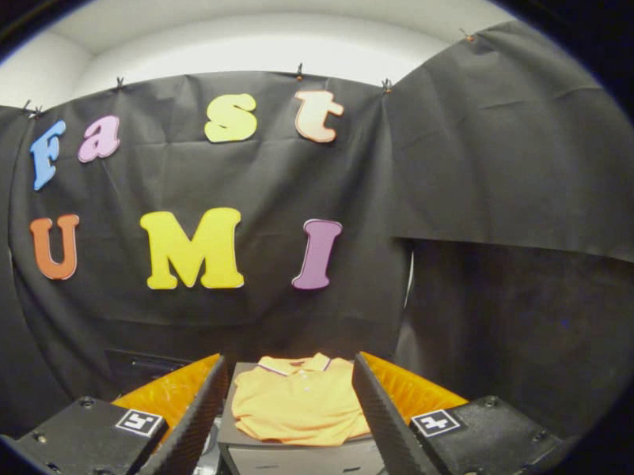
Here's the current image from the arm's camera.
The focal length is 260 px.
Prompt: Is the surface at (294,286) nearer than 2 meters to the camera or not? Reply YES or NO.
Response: YES

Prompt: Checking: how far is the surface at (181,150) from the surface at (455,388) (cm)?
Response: 129.8

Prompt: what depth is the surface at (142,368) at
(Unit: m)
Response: 0.474

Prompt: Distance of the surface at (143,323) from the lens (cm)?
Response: 76.9

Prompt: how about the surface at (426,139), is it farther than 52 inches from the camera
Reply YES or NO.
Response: NO

